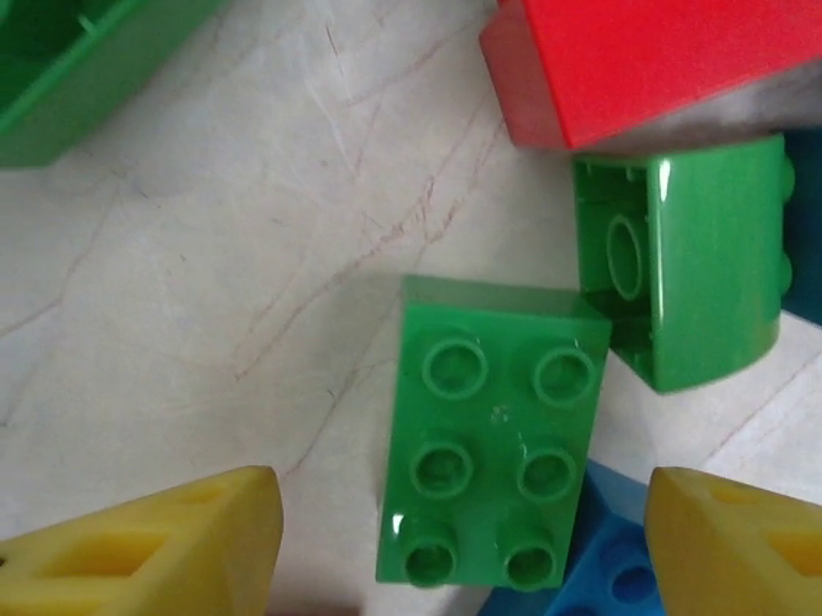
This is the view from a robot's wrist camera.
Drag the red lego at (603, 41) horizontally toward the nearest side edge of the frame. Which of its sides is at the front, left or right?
right

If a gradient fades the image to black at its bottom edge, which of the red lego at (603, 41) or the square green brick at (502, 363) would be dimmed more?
the square green brick

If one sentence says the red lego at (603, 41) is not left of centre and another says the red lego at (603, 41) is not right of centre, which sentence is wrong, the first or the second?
the second

